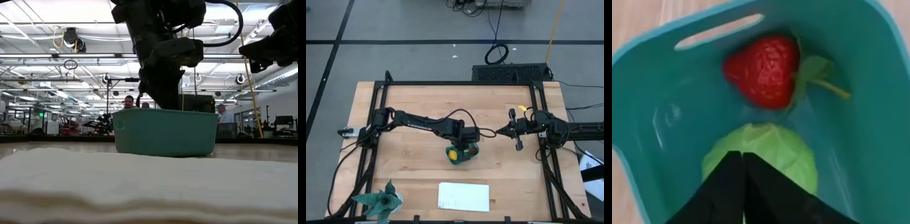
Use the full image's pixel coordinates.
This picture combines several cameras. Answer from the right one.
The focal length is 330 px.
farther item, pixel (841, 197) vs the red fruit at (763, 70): Pixel (841, 197).
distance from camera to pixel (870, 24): 11.2 cm.
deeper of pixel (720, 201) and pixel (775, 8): Pixel (775, 8).
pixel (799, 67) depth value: 14.1 cm.
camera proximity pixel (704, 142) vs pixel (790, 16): Pixel (790, 16).
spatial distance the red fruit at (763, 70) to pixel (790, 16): 2.4 cm.
